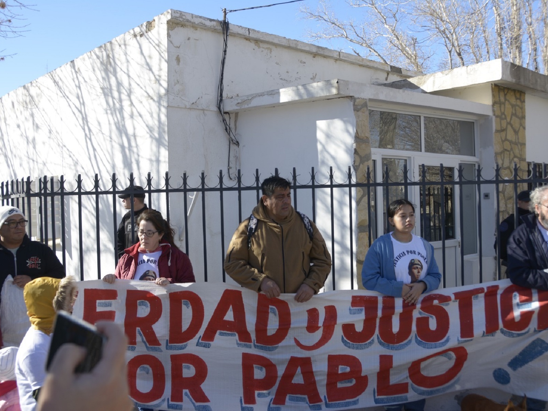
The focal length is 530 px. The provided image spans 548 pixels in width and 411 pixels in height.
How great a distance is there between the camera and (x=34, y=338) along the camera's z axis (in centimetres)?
280

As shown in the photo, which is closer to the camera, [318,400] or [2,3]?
[318,400]

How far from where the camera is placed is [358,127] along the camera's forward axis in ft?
21.7

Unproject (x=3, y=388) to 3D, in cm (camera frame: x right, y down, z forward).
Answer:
(-183, 124, 361)

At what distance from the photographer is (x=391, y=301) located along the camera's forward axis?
401cm

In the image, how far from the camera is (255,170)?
8024 mm

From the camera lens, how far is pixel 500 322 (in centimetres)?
400

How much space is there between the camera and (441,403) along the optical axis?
4.19m

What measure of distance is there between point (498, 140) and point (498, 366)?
5.18 metres

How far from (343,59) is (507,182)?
18.5 ft

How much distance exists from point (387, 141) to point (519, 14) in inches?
672

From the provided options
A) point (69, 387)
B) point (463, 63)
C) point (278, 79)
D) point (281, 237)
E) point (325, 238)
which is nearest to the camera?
point (69, 387)

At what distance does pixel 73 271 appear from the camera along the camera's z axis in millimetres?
9500

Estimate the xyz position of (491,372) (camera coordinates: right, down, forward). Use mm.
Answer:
(1672, 1282, 4020)

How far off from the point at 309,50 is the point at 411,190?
2.99 m

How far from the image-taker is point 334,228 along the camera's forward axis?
6.59m

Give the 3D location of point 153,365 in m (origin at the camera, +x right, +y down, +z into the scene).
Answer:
(-0.92, 1.23, 4.05)

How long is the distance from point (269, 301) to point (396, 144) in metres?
4.34

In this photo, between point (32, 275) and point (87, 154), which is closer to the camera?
point (32, 275)

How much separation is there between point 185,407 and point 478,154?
252 inches

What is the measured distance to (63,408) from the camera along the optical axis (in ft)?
3.54

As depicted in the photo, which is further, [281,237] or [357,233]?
[357,233]

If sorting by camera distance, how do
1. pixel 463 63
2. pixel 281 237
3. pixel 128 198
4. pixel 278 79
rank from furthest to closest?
pixel 463 63, pixel 278 79, pixel 128 198, pixel 281 237
